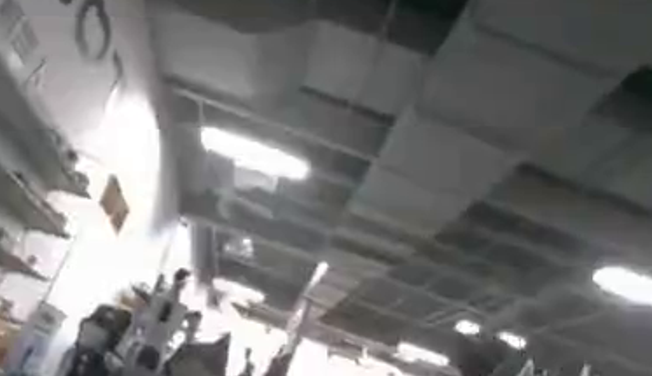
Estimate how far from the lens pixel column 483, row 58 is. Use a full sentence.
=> The z-distance from the camera to pixel column 483, row 58 is 12.6 feet.
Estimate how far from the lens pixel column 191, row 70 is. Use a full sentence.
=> The z-distance from the camera to pixel column 191, row 70 is 19.7 feet.
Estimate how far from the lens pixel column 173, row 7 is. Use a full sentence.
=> The z-distance from the camera to pixel column 173, row 7 is 16.8 feet.
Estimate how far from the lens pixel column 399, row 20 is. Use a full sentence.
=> The z-distance from the camera to pixel column 399, row 20 is 16.2 feet.
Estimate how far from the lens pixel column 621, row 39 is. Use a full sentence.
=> The z-distance from the camera to pixel column 621, row 39 is 10.8 feet.
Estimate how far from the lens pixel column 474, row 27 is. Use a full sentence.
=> The z-distance from the camera to pixel column 474, row 27 is 11.8 feet.
